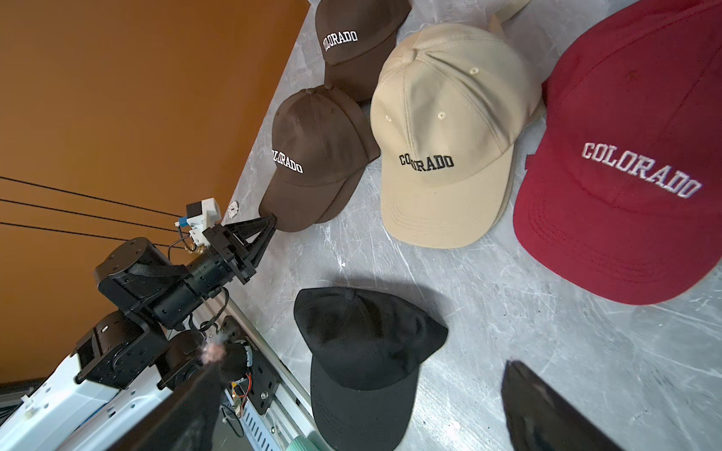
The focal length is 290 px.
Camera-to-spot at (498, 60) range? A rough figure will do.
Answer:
11 in from the camera.
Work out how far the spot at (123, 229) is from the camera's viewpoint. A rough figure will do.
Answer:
I'd estimate 24 in.
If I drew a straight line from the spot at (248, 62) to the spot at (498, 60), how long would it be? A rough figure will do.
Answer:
Estimated: 23 in.
